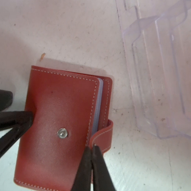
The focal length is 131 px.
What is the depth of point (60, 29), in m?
0.141
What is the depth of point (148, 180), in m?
0.142
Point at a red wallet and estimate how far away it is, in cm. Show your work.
Location: (60, 124)
Edge pixels: (30, 127), (111, 140)
Span in pixels = √((111 − 30)² + (140 − 127)²) = 82 px
Physical span ≈ 7.5 cm
Depth = focal length × physical span / span in pixels = 131 × 7.5 / 82 = 12.0 cm
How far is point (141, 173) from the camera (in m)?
0.142
